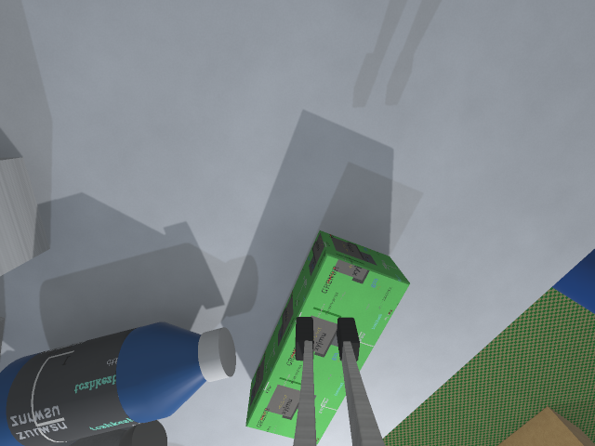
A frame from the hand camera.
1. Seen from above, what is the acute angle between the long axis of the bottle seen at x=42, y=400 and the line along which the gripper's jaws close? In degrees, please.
15
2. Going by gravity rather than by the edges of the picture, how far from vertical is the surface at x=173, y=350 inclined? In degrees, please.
25
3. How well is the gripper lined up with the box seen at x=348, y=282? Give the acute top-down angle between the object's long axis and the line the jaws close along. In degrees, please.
68
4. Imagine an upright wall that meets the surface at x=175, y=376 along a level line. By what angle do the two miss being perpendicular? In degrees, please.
34
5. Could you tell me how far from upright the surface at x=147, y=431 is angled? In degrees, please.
0
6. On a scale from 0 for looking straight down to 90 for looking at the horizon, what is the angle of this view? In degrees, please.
19
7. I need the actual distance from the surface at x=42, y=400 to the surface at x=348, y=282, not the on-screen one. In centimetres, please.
18.5
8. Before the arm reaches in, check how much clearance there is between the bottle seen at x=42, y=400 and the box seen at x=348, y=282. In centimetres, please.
2.0
